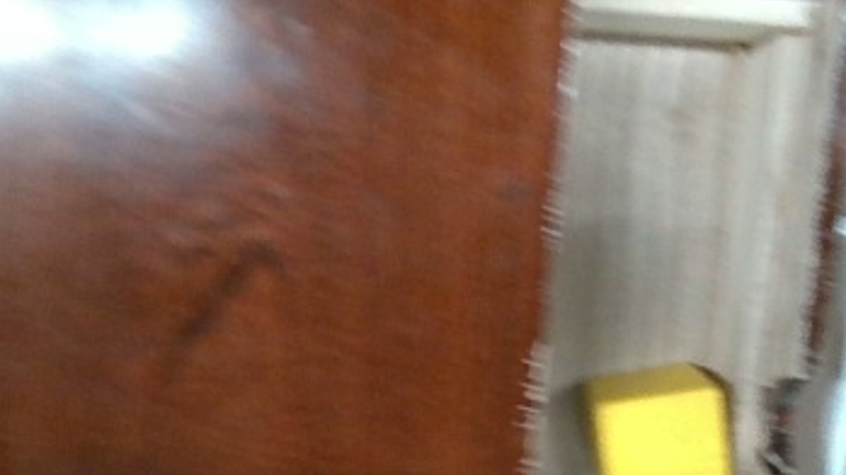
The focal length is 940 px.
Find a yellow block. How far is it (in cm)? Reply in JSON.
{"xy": [662, 418], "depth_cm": 38.5}
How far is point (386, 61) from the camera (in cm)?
31.1
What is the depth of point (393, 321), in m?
0.326
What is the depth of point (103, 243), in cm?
32.0
